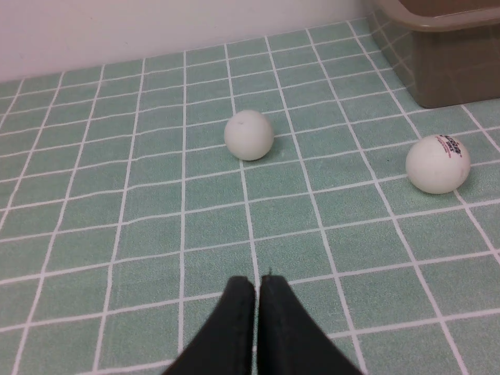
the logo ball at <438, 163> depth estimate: 31 centimeters
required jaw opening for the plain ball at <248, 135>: 4 centimeters
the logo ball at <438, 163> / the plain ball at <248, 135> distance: 14 centimeters
